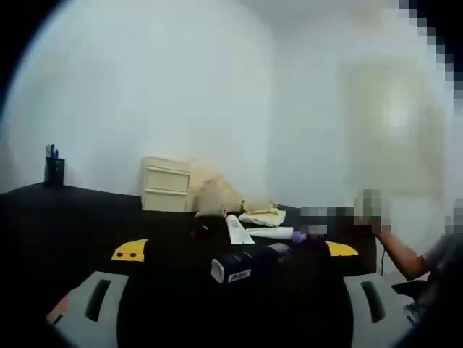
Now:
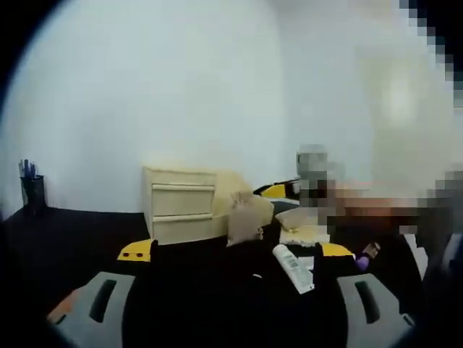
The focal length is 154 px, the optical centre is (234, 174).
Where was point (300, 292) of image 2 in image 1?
[232, 243]
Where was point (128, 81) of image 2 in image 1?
[135, 95]
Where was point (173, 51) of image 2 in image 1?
[171, 71]
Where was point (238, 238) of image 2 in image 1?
[204, 211]
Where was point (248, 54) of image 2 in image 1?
[236, 70]
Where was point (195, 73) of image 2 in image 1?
[188, 90]
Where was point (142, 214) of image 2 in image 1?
[139, 196]
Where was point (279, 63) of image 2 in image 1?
[266, 77]
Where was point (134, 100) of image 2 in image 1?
[139, 110]
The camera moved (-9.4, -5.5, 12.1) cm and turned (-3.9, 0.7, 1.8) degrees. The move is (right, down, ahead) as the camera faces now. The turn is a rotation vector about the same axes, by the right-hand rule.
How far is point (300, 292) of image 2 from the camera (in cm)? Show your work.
Match in image 1: (232, 243)
Lens distortion: too large to triangulate
Estimated depth ≈ 15.1 cm
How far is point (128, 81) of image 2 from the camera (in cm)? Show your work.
Match in image 1: (135, 95)
Lens distortion: too large to triangulate
Estimated depth ≈ 32.2 cm
